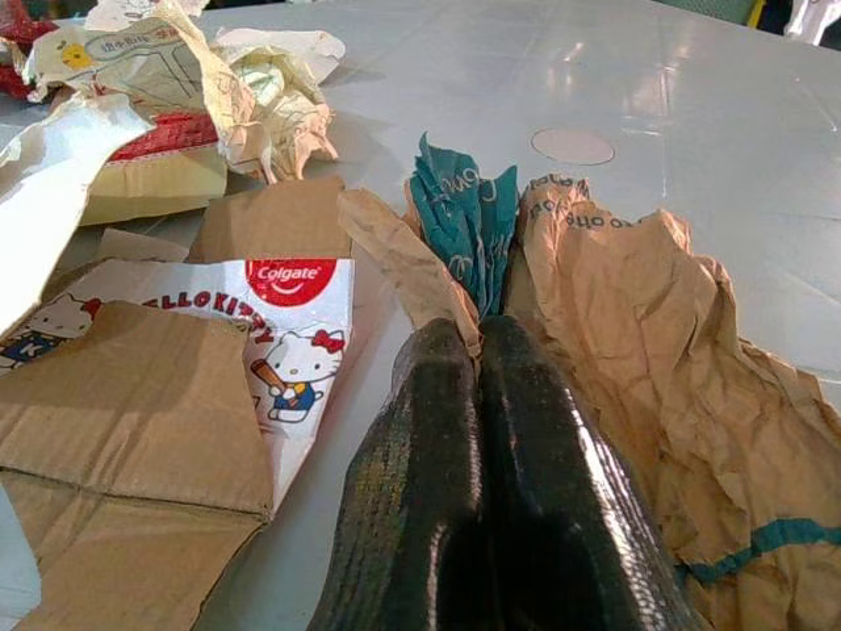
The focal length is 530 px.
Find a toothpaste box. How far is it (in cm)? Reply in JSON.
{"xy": [283, 317], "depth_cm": 16.9}
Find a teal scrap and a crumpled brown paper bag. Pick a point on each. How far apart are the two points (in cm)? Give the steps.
Teal scrap: at (463, 204), depth ~ 11.7 cm
Crumpled brown paper bag: at (631, 317), depth ~ 10.7 cm
Offset across the image ~ 4.1 cm
Depth offset = 11.7 - 10.7 = 1.0 cm
Distance = sqrt(offset across the image**2 + depth offset**2) = sqrt(4.1**2 + 1.0**2) = 4.2 cm
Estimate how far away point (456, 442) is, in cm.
6.2
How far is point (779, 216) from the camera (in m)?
0.262
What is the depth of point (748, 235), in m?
0.248
